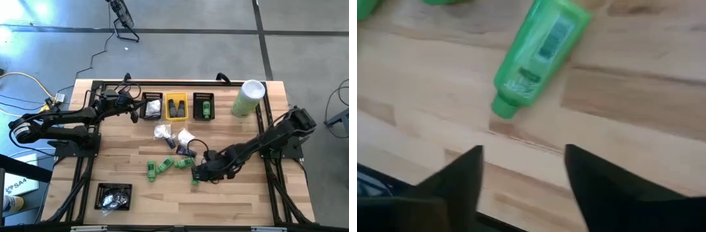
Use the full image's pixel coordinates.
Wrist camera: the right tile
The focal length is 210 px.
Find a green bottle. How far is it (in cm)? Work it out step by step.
Location: (539, 54)
Opposite edges: (510, 46), (556, 70)
Apparent size = sqrt((556 - 510)^2 + (70 - 46)^2) = 52 px
Real size ≈ 3.7 cm
Distance from the camera = focal length * real size / apparent size = 210 * 3.7 / 52 = 14.9 cm
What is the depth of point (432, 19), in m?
0.185
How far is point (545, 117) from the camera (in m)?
0.187
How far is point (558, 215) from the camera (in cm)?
23.0
